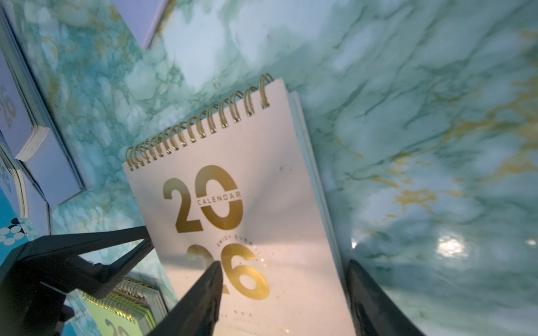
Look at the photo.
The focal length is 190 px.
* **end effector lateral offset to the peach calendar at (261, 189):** left 1.0 centimetres
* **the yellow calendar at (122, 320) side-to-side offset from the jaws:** left 16.6 centimetres
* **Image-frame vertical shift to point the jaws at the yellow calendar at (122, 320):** down
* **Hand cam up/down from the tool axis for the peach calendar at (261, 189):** up
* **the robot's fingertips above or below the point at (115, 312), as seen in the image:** above
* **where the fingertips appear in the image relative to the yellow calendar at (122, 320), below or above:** above
